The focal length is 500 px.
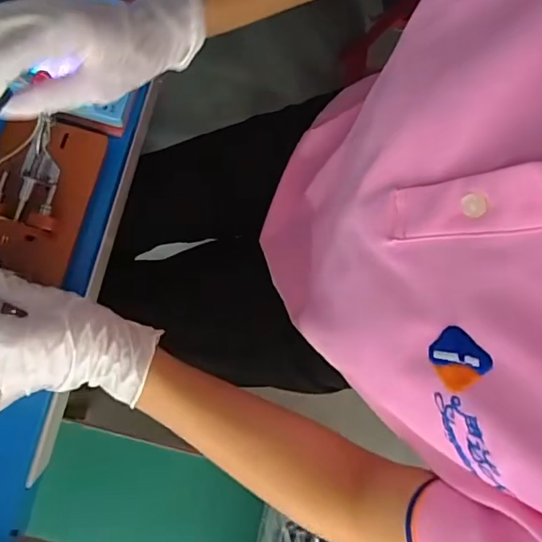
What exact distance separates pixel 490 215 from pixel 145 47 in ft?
0.729

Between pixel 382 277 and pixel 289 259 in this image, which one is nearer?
pixel 382 277

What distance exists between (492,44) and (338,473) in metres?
0.287

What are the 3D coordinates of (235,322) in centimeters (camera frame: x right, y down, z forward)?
(-4.6, 5.5, 61.8)

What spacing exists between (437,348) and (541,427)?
0.052 meters

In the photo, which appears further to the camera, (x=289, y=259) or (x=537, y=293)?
(x=289, y=259)

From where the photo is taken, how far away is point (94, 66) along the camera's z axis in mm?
275

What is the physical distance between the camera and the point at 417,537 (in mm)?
305

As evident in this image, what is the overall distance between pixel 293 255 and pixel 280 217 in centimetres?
4.7

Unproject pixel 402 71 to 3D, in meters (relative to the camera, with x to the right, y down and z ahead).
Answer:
(0.080, -0.124, 0.292)

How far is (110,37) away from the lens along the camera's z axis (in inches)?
10.65

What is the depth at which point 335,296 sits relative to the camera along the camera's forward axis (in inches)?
13.45

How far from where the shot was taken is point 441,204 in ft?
0.846

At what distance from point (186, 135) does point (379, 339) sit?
0.982m

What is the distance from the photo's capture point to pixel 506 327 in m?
0.229

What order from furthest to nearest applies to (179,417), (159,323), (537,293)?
(159,323)
(179,417)
(537,293)

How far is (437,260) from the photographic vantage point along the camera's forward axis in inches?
10.11

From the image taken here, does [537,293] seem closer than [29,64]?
Yes

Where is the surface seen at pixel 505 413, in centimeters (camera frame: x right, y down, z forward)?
(9.4, 5.4, 22.4)

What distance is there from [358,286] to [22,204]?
268 mm

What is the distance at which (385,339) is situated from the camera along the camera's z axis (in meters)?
0.283

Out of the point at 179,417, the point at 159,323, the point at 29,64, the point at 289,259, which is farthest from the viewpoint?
the point at 159,323

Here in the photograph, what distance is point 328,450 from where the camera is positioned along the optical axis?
38.6 centimetres
